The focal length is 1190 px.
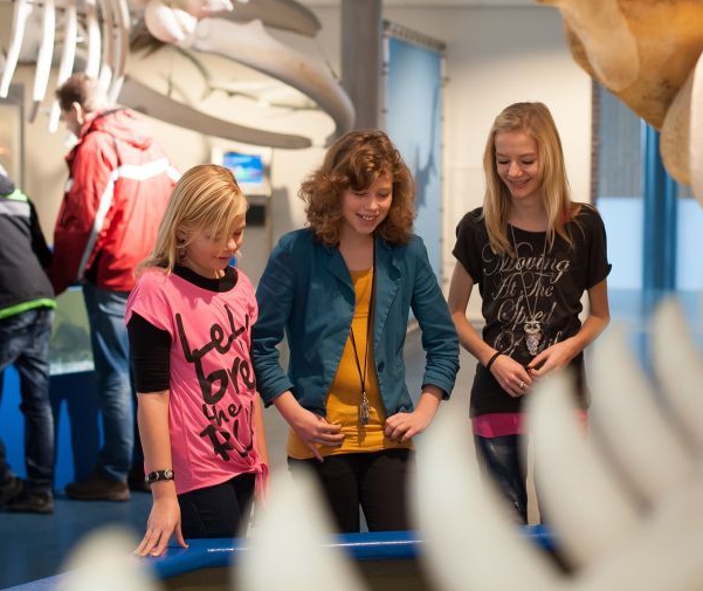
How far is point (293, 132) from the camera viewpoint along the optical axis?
1106cm

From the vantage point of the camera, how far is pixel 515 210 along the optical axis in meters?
2.75

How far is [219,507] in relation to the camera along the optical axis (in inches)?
99.3

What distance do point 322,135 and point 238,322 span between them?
8.76 metres

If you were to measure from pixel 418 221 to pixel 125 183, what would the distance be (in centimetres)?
670

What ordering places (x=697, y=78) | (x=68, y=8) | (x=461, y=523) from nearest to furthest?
1. (x=461, y=523)
2. (x=697, y=78)
3. (x=68, y=8)

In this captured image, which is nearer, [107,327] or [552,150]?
[552,150]

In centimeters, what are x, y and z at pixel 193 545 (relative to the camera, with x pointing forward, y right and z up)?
(246, -32, -52)

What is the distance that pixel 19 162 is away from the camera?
10.8 meters

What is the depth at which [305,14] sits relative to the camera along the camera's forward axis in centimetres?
818

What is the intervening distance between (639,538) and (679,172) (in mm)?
1412

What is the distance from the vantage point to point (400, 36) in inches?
424

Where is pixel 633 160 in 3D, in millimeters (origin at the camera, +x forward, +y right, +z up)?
(15638, 3739, 1784)

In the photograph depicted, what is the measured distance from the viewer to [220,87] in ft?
35.8

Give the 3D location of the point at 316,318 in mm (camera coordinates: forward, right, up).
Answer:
(2582, -76, -51)

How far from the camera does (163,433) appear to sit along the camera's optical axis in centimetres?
236

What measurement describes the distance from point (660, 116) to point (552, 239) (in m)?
0.88

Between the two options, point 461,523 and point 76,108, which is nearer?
point 461,523

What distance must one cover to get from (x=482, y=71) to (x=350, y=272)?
9484 millimetres

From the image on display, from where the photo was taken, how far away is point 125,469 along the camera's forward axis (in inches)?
185

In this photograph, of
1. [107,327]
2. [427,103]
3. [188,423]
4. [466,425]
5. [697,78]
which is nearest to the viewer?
[466,425]

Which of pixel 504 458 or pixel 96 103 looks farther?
pixel 96 103

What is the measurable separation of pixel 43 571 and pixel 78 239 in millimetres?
1266
